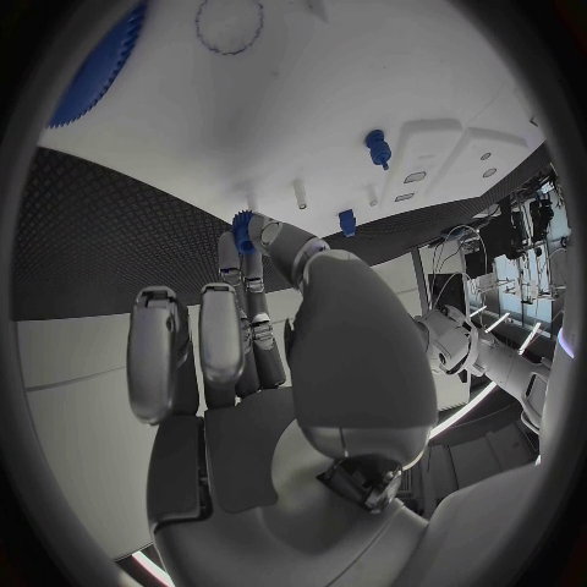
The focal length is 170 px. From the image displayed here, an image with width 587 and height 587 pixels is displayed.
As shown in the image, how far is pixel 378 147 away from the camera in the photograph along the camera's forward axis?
3.31 inches

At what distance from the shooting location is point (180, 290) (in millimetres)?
383

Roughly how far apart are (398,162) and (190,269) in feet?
1.058

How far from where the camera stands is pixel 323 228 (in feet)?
0.770

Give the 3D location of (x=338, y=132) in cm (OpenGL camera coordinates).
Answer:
(3.1, 8.2, -8.3)

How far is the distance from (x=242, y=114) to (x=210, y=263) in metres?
0.243

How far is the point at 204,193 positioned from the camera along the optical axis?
0.353ft

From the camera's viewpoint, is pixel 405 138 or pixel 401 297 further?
pixel 401 297

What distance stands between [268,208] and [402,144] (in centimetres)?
12.7

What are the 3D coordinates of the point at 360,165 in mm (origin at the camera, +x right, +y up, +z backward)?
(60, 86, -115)

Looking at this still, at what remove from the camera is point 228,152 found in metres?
0.082

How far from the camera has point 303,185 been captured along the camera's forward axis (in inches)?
5.13

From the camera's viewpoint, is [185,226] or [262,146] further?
[185,226]

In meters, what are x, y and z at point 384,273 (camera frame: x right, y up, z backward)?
(0.791, 0.132, -1.225)

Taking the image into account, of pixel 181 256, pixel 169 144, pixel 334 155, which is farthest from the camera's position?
pixel 181 256

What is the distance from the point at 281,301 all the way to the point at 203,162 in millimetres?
967

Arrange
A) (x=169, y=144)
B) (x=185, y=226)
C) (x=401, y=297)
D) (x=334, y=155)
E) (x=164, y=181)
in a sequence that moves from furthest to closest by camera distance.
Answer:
1. (x=401, y=297)
2. (x=185, y=226)
3. (x=334, y=155)
4. (x=164, y=181)
5. (x=169, y=144)

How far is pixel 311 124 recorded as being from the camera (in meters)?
0.076

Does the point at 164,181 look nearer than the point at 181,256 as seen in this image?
Yes

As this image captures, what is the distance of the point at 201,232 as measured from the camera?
167mm

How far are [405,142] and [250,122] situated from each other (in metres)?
0.107

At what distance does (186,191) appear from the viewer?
0.322 feet

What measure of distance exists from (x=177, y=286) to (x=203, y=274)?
0.093m
